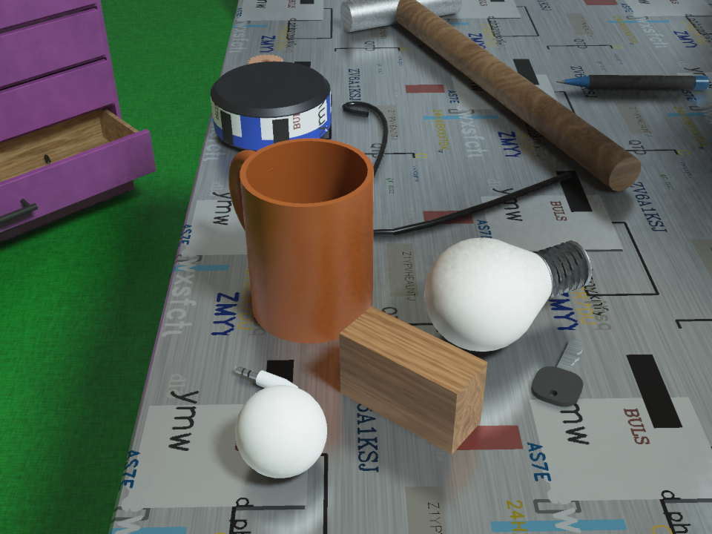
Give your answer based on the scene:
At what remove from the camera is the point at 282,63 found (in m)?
0.658

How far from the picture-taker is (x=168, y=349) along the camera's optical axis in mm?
459

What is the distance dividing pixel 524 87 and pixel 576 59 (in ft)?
0.407

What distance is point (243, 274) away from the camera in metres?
0.511

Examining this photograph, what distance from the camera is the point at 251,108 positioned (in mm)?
601

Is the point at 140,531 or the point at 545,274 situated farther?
the point at 545,274

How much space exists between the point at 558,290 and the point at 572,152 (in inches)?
6.80

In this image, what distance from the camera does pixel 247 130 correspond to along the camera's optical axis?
607mm

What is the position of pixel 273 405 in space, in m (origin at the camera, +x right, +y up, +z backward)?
(-0.035, -0.058, -0.373)

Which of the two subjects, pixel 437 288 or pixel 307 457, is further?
pixel 437 288

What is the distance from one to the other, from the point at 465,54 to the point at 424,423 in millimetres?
387

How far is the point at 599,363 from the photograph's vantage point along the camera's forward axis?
17.71 inches

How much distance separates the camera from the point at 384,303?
488mm

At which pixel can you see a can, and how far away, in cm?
(270,104), 60.4 cm

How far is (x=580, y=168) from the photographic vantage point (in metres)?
0.603

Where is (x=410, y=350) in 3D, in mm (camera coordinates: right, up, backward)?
(25, -38, -401)

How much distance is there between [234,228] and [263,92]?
0.121 meters
